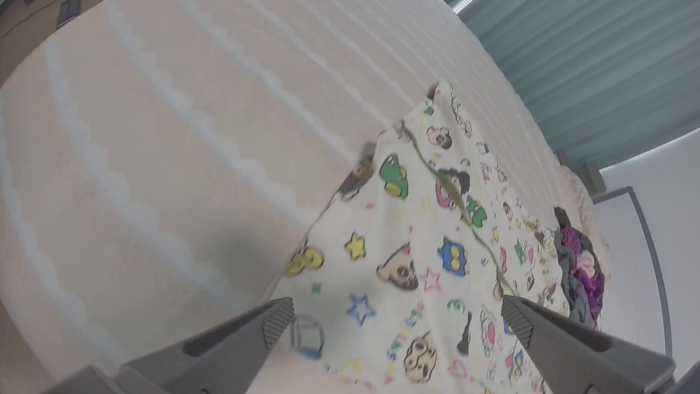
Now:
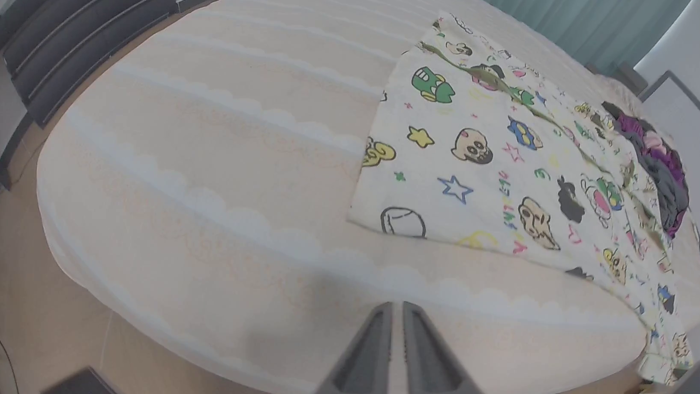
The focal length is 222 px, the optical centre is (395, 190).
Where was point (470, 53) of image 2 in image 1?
[447, 145]
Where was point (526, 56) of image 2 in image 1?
[503, 148]
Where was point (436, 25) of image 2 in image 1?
[431, 95]
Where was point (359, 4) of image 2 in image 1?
[360, 35]
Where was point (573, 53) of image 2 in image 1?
[550, 137]
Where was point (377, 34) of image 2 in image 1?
[355, 94]
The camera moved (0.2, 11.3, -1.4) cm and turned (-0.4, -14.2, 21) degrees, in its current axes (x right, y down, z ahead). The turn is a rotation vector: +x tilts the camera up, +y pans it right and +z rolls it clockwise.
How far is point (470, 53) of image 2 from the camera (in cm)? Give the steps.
Match in image 1: (447, 145)
Lens distortion: too large to triangulate
Estimated depth ≈ 29.9 cm
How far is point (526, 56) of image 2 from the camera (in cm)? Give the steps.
Match in image 1: (503, 148)
Lens distortion: too large to triangulate
Estimated depth ≈ 46.4 cm
